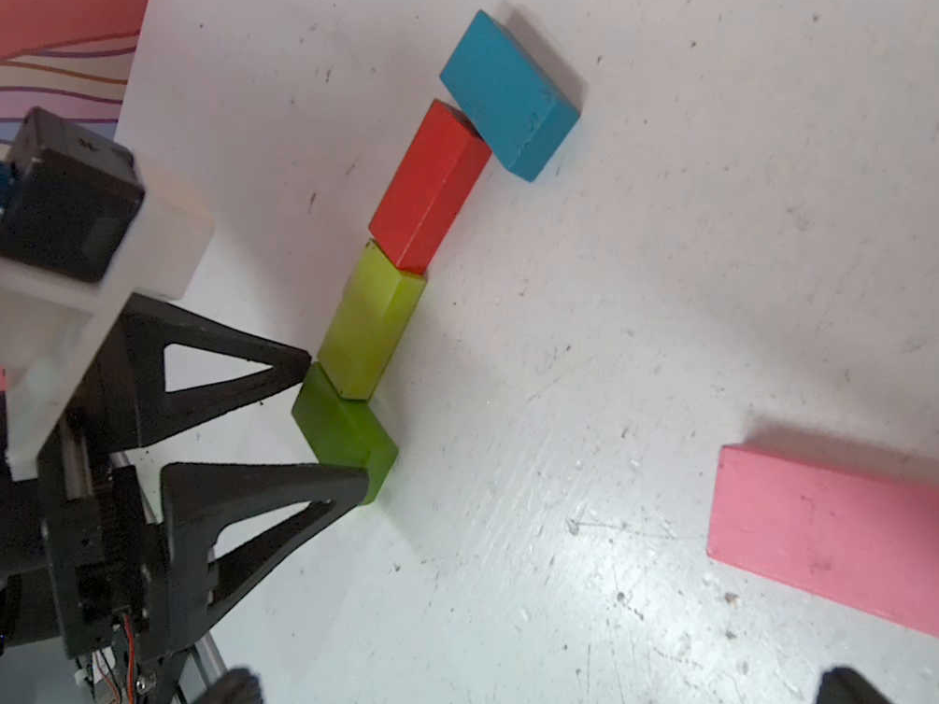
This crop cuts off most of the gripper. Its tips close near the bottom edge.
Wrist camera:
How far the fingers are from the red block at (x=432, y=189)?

The red block at (x=432, y=189) is 19.6 centimetres away.

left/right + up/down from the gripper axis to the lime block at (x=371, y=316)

To center the lime block at (x=371, y=316) on the tool axis, the gripper moves 7.8 centimetres to the left and 2.3 centimetres down.

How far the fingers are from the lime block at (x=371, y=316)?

The lime block at (x=371, y=316) is 20.1 centimetres away.

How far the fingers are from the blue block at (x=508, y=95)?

The blue block at (x=508, y=95) is 19.2 centimetres away.

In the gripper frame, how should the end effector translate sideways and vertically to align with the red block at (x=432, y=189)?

The sideways and vertical offset from the gripper's axis to the red block at (x=432, y=189) is 4.9 centimetres to the left and 2.8 centimetres up.

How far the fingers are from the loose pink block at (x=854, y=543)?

The loose pink block at (x=854, y=543) is 8.9 centimetres away.

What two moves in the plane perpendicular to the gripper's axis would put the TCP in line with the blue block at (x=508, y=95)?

To line the gripper up with the blue block at (x=508, y=95) in its own frame, it should move 1.7 centimetres to the left and 6.1 centimetres up.

